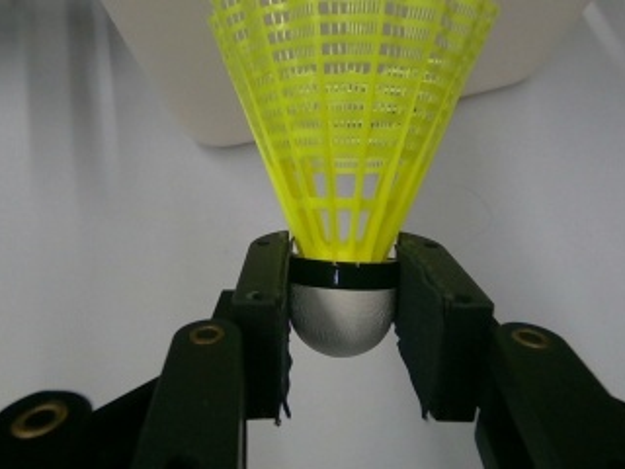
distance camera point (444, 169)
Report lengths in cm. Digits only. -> 26.7
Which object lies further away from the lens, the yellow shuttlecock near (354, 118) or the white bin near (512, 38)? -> white bin
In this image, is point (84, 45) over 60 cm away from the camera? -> No
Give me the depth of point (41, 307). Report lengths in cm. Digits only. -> 23.9
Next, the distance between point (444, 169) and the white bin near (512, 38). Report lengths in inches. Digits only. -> 3.1
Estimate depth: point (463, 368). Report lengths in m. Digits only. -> 0.073
